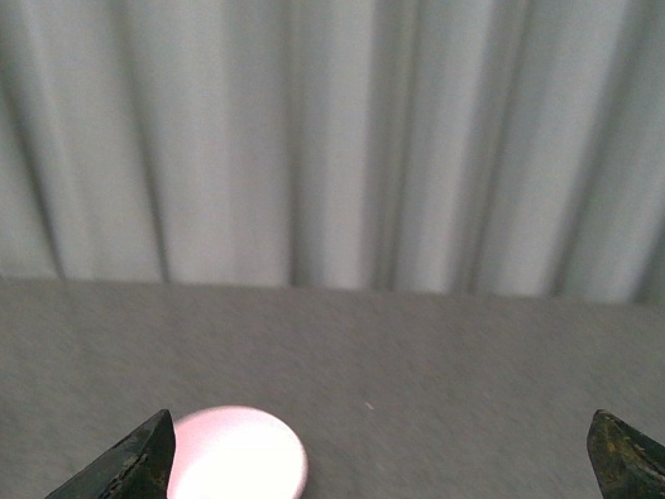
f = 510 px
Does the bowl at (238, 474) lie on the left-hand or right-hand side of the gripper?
Confirmed: left.
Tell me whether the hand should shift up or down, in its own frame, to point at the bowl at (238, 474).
Move down.
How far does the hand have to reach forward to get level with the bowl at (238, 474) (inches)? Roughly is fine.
Roughly 9in ahead of the tips.
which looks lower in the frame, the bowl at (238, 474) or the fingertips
The bowl at (238, 474) is lower in the frame.
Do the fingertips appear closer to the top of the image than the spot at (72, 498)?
Yes.
